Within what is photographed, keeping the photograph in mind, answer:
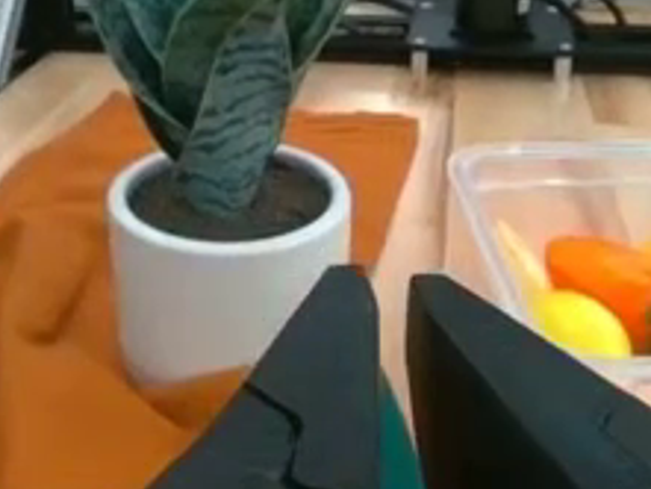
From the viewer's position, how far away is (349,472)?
65 millimetres

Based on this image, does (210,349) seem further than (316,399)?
Yes

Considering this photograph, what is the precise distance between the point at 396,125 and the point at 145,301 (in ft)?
1.024

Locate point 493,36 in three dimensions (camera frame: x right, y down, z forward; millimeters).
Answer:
(128, -160, 733)

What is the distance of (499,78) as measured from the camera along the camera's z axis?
28.37 inches

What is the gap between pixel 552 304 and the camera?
36.6 cm

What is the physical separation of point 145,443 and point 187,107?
0.386 ft

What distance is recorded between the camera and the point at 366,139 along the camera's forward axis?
607 mm

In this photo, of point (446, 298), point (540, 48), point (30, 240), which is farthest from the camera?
point (540, 48)

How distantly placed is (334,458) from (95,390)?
0.999 feet

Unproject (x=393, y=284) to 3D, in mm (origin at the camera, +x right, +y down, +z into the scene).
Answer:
(31, 18, 463)

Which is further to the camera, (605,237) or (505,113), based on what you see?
(505,113)

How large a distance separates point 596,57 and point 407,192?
0.271m

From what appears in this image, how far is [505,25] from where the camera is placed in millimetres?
733

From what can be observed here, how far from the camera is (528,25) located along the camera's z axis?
2.448ft

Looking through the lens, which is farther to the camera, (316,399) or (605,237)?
(605,237)

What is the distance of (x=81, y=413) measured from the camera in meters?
0.347

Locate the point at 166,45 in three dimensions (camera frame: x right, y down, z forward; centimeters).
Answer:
(-5.1, -6.3, 30.0)

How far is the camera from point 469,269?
0.463m

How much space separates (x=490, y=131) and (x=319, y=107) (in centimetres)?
11.9

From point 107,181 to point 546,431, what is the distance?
496mm

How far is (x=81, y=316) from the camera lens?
1.369 feet

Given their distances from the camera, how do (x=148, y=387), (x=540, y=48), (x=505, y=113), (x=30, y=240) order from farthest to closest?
(x=540, y=48) → (x=505, y=113) → (x=30, y=240) → (x=148, y=387)
